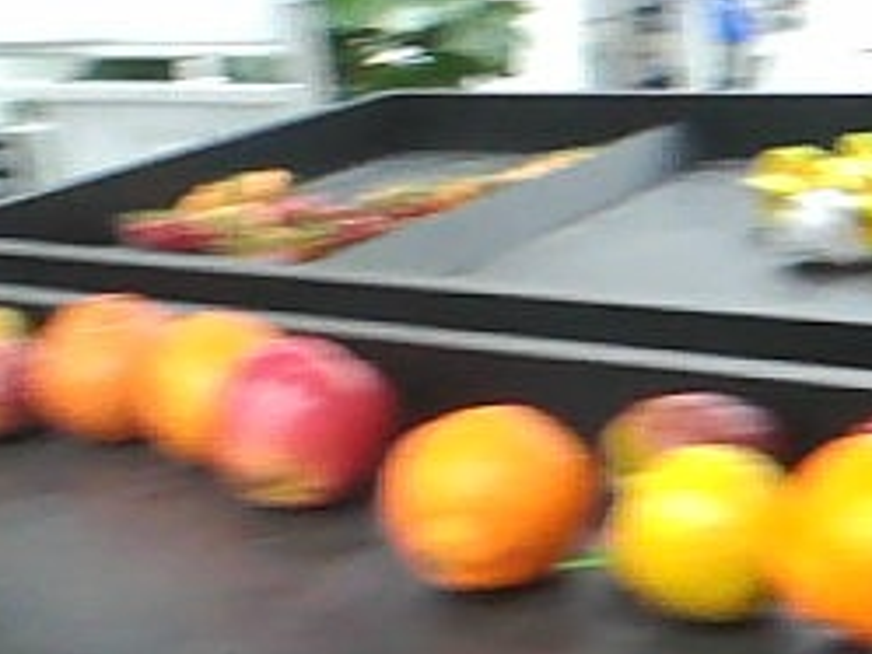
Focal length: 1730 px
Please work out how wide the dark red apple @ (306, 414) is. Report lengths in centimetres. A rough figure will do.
9 centimeters

